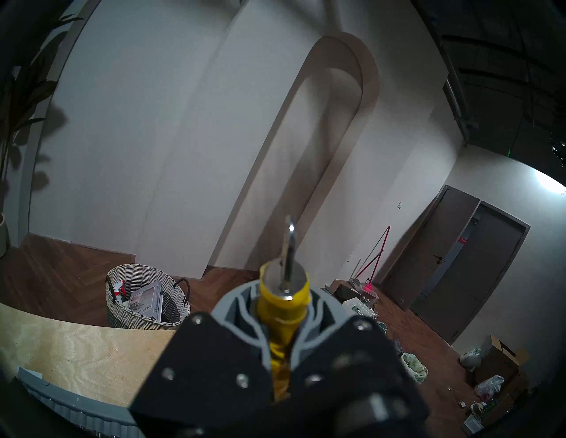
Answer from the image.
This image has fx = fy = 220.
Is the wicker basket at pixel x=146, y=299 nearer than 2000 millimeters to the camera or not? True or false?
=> true
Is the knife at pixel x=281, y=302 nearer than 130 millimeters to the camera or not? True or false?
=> true
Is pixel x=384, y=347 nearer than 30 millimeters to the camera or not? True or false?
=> false
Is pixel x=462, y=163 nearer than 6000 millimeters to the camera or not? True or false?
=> true
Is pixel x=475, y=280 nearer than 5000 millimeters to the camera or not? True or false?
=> true
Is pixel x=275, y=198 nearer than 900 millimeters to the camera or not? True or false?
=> false
